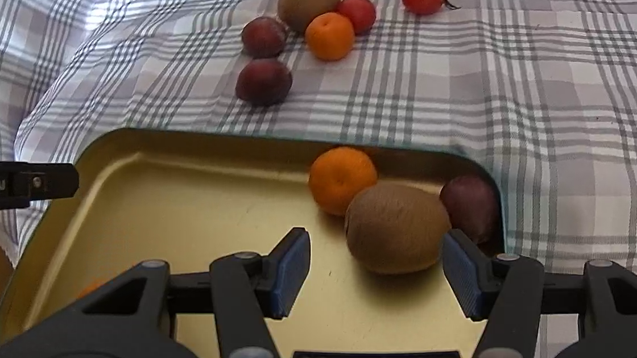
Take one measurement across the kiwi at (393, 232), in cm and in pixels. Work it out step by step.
Real size ≈ 5.1 cm
Edge pixels: (377, 273), (411, 187)
Apparent size = √((411 - 377)² + (273 - 187)²) = 92 px
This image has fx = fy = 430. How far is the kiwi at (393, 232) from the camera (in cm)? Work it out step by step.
Depth = focal length · real size / apparent size = 430 · 5.1 / 92 = 23.8 cm
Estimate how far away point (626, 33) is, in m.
0.327
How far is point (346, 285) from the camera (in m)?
0.240
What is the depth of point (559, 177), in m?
0.252
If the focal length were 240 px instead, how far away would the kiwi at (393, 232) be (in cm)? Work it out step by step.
Depth = focal length · real size / apparent size = 240 · 5.1 / 92 = 13.3 cm
